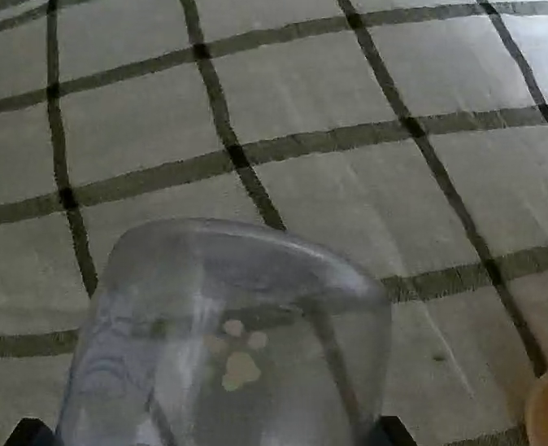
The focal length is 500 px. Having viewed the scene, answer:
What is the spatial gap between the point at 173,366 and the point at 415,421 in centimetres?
8.2

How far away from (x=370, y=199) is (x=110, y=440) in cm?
10.9

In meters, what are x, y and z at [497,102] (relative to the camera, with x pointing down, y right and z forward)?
(-0.048, 0.086, 0.175)

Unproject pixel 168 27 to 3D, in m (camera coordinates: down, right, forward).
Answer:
(-0.082, -0.041, 0.194)

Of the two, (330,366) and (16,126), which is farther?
(16,126)

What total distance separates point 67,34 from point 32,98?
0.04 meters

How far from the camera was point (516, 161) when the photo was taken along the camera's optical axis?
0.17 metres

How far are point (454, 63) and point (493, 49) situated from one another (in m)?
0.02

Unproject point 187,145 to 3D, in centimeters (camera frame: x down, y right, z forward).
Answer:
(-2.7, -3.0, 17.2)

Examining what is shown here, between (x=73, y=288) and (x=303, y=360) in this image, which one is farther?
(x=73, y=288)

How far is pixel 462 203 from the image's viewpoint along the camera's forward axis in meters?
0.16

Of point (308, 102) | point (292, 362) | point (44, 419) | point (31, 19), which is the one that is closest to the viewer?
point (292, 362)

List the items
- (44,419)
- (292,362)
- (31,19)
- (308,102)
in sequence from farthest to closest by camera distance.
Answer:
(31,19), (308,102), (44,419), (292,362)

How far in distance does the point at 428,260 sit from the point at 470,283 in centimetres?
1.6

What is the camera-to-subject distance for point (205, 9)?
196mm

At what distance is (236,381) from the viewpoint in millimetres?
95

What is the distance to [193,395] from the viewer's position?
9.3 cm

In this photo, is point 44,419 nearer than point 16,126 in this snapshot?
Yes

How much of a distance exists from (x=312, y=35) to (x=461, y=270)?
104mm

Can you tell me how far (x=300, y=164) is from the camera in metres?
0.17

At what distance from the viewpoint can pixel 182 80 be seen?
0.600ft

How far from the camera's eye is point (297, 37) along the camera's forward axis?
7.39 inches

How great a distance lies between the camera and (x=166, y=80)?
18.3 cm
